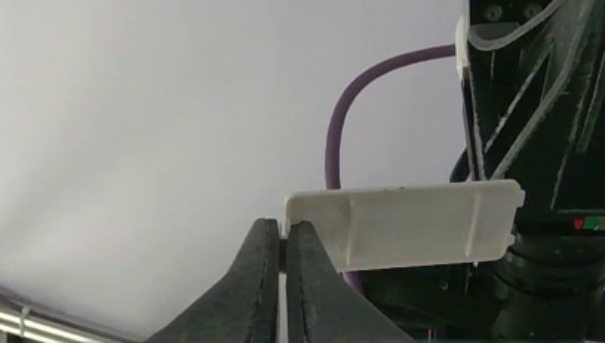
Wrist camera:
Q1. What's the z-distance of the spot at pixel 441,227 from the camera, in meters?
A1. 0.155 meters

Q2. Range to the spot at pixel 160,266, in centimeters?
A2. 79.8 centimeters

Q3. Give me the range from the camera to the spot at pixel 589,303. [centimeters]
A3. 27.7 centimeters

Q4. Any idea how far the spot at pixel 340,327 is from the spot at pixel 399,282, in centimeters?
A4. 21.9 centimeters

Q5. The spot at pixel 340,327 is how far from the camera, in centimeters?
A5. 8.6 centimeters

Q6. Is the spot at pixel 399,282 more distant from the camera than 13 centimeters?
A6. Yes

